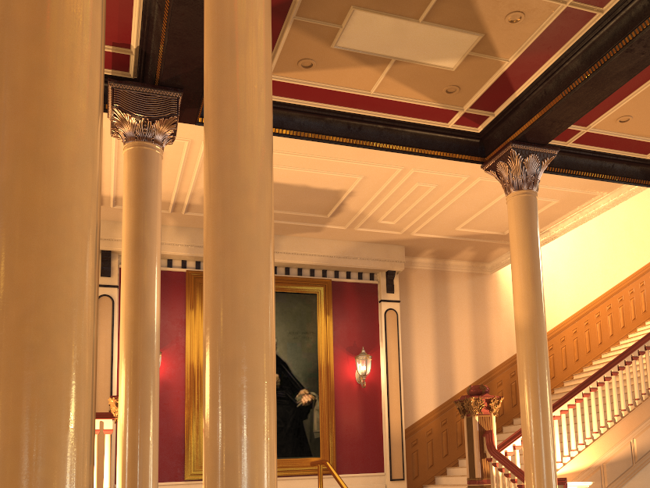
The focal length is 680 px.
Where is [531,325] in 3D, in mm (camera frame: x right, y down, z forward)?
(2329, 894, 7502)

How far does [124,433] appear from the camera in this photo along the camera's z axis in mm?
5884

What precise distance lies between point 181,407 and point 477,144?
6051mm

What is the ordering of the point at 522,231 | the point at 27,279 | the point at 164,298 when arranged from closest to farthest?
the point at 27,279 < the point at 522,231 < the point at 164,298

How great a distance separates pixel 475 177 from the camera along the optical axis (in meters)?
9.90

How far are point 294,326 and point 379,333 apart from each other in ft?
5.27

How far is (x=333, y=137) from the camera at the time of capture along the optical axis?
26.1ft

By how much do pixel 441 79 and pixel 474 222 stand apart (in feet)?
14.9

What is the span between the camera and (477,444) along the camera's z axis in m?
8.18

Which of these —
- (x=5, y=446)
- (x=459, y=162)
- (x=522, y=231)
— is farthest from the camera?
(x=459, y=162)

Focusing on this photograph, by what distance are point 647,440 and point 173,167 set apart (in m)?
7.59

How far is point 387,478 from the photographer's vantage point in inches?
446

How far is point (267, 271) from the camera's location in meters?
3.36

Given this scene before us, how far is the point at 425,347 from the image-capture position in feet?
41.7

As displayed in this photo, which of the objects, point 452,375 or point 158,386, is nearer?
point 158,386

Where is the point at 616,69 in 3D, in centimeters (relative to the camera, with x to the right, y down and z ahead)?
(274, -162, 672)

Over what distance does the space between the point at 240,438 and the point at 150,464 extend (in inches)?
127

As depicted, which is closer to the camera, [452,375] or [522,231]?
[522,231]

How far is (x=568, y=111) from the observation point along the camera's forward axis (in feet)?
24.3

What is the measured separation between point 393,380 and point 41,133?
1020cm

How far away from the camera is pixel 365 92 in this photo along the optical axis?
7.57 meters

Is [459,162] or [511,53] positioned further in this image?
[459,162]

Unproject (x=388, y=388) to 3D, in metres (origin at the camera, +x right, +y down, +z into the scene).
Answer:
(1.17, 2.55, 11.85)
